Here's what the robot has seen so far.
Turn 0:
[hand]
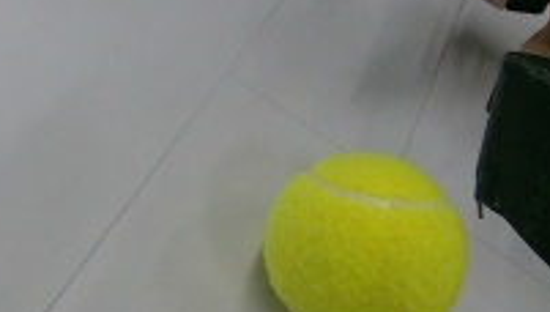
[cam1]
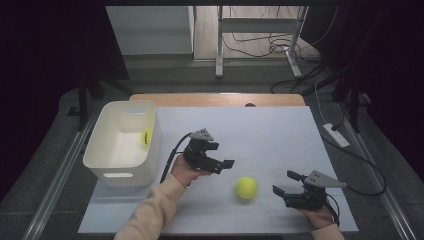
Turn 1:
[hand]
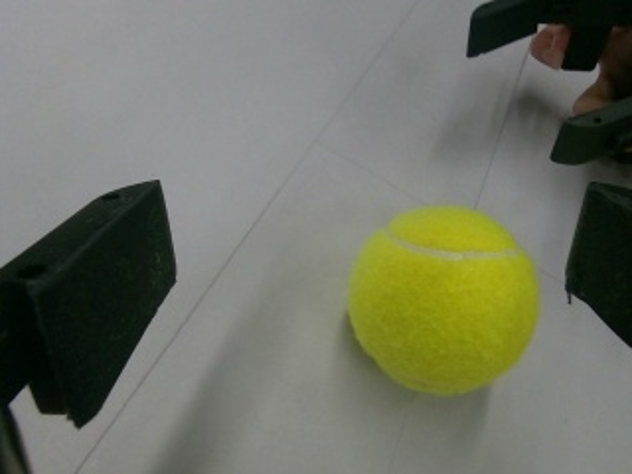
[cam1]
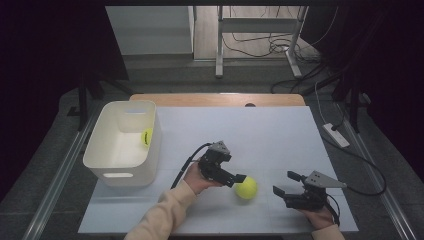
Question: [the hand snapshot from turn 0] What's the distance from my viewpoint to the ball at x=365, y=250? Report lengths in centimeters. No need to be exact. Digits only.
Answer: 18

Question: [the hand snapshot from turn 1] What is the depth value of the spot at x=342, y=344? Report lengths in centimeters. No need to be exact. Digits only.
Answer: 17

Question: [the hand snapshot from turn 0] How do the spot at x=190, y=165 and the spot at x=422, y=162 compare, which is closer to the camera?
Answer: spot at x=190, y=165

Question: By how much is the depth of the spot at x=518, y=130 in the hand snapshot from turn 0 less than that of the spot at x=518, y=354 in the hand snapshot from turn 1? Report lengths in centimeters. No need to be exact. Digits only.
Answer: 5

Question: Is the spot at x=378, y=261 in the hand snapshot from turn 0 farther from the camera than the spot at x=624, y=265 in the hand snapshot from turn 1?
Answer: yes

